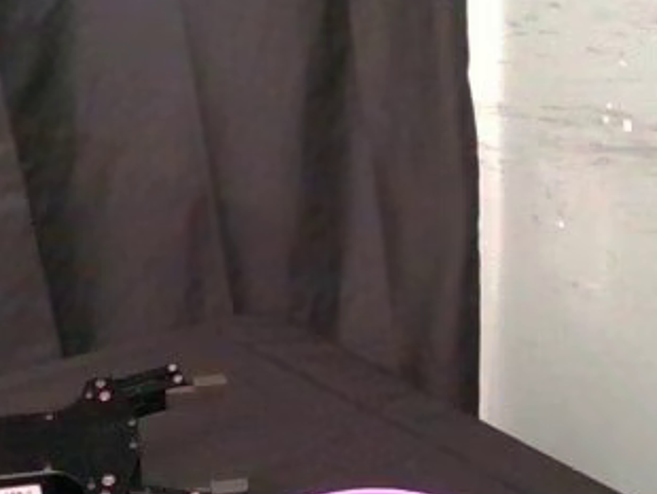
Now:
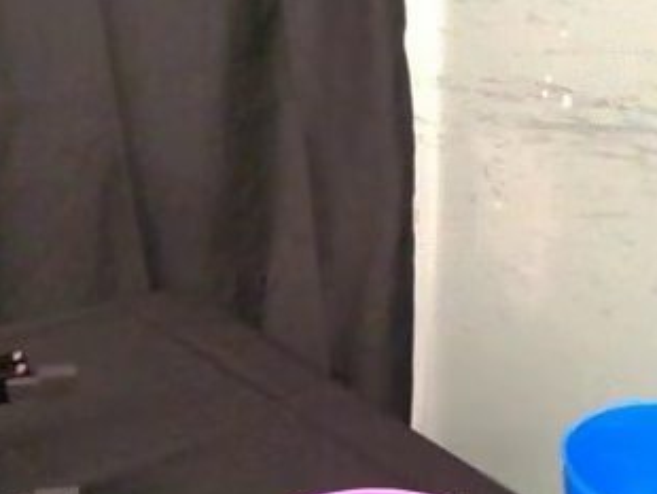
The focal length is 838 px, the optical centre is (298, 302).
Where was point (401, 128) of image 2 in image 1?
[466, 153]
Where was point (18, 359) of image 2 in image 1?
[173, 370]
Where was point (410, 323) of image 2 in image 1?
[476, 338]
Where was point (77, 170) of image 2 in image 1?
[168, 202]
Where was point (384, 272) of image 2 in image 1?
[452, 290]
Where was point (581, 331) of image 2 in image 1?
[647, 341]
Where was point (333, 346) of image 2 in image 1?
[404, 362]
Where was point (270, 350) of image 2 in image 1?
[358, 365]
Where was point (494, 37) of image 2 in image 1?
[554, 67]
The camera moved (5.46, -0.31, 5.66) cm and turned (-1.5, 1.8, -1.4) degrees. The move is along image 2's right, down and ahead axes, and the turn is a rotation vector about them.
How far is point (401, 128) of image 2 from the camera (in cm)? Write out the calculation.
Same point in image 1: (466, 153)
Lens distortion: small
Without the rotation = (466, 153) rotated by (1.5, -1.8, 1.4) degrees = (443, 135)
Parallax in x = 443 - 401 = 42 px
Pixels from centre = 443 - 298 = 145 px
Depth = (focal length * move right - pixels from centre * move ahead) / parallax = (838 * 5.46 - 145 * 5.66) / 42 = (4575.48 - 820.7) / 42 = 3754.78 / 42 = 89.4 cm
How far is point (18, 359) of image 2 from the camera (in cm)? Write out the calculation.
Same point in image 1: (173, 370)
Lens distortion: small
Without the rotation = (173, 370) rotated by (1.5, -1.8, 1.4) degrees = (145, 345)
Parallax in x = 145 - 18 = 127 px
Pixels from centre = 145 - 298 = -153 px
Depth = (focal length * move right - pixels from centre * move ahead) / parallax = (838 * 5.46 - (-153) * 5.66) / 127 = (4575.48 - (-865.98)) / 127 = 5441.46 / 127 = 42.8 cm
